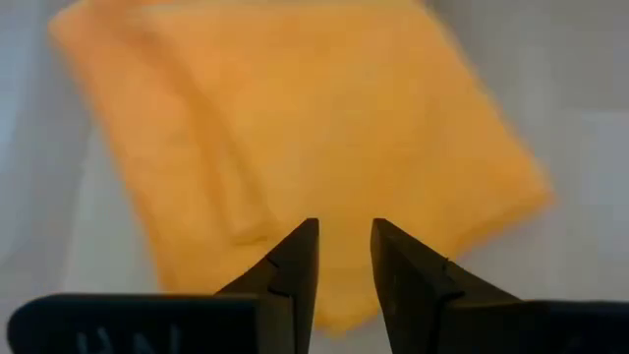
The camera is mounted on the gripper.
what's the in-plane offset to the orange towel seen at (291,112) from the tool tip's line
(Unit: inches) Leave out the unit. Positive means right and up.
[-0.9, +1.3]
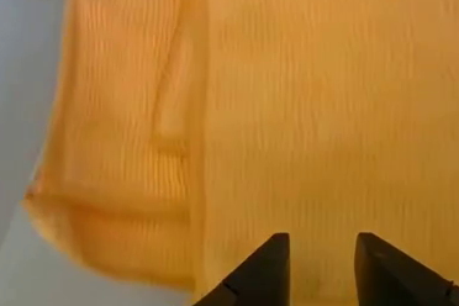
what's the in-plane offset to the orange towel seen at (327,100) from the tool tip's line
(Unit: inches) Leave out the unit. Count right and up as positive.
[+0.1, +1.5]
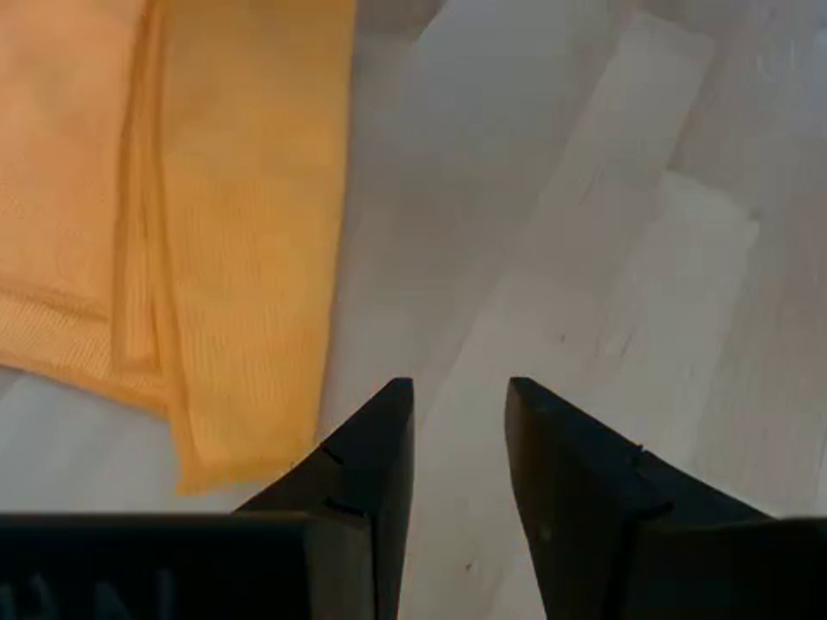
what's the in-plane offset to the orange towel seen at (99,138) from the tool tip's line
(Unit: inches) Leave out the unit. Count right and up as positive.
[-5.7, +1.8]
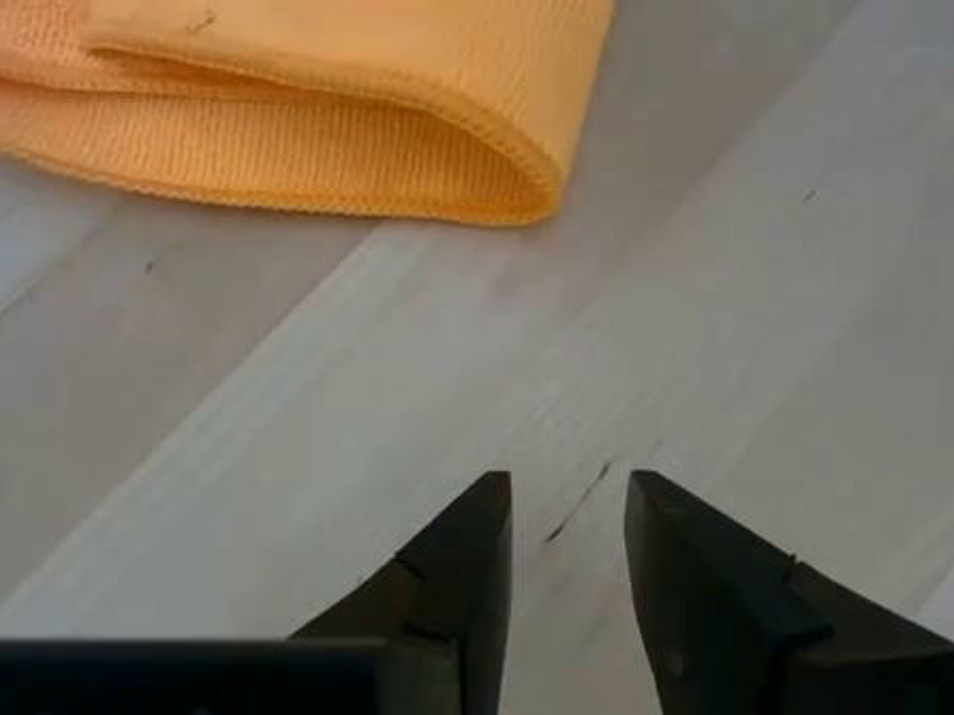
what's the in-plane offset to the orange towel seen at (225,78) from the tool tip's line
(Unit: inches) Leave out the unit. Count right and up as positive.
[-2.6, +2.7]
